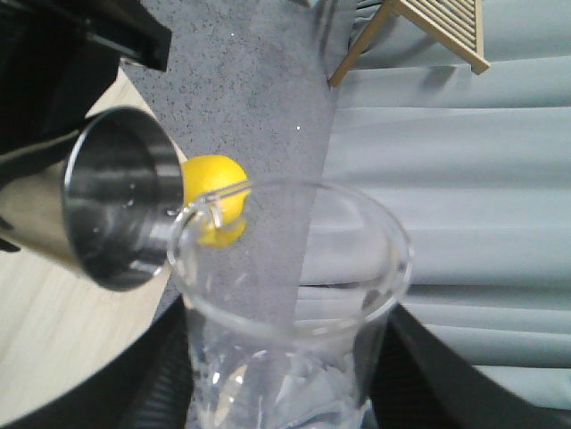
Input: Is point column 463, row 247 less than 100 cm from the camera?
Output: Yep.
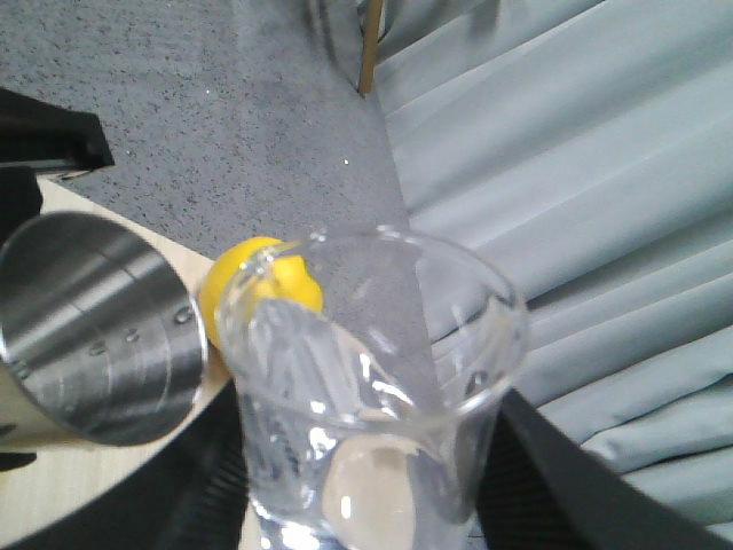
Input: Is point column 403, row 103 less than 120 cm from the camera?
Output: Yep.
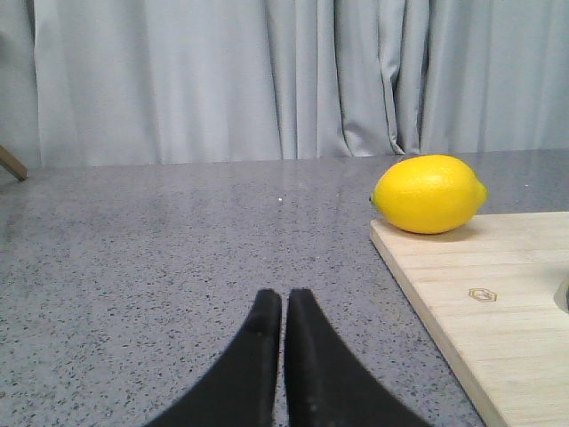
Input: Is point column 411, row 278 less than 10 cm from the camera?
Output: Nope.
